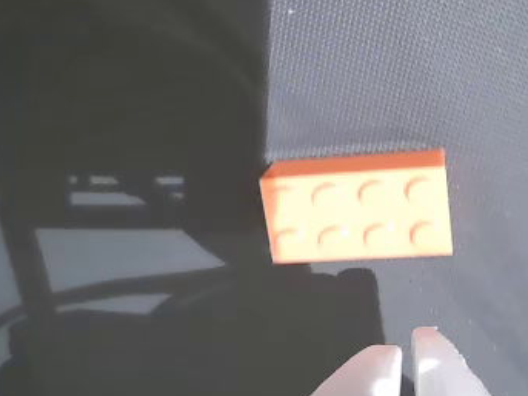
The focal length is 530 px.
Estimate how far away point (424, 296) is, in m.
0.096
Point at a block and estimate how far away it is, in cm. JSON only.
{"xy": [356, 208], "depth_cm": 8.5}
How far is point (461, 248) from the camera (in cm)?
9.4
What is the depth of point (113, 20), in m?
0.094
